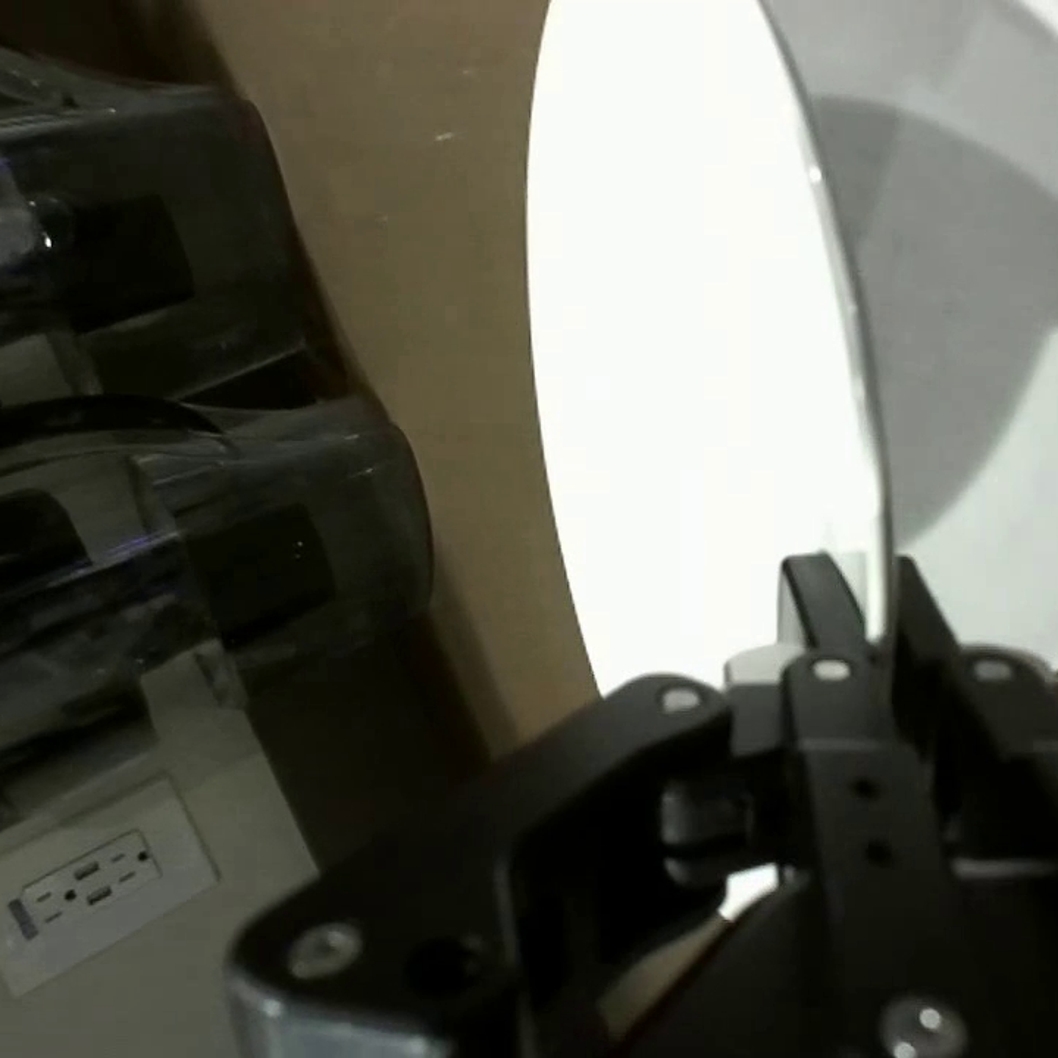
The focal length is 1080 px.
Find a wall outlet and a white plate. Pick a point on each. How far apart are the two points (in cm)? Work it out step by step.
Wall outlet: at (72, 891), depth: about 62.9 cm
White plate: at (986, 127), depth: about 16.2 cm
Offset in the image plane: about 47.8 cm
Depth offset = 62.9 - 16.2 = 46.7 cm
Straight-line distance = sqrt(offset in the image plane^2 + depth offset^2) = sqrt(47.8^2 + 46.7^2) = 66.8 cm
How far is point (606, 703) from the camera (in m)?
0.122
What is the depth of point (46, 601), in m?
0.484
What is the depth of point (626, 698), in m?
0.121
